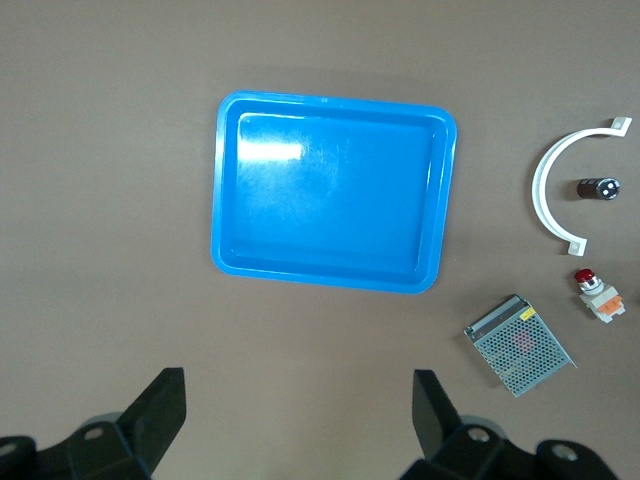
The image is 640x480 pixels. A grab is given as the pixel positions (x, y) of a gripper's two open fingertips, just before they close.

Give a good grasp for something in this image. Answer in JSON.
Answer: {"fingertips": [[594, 167], [596, 209]]}

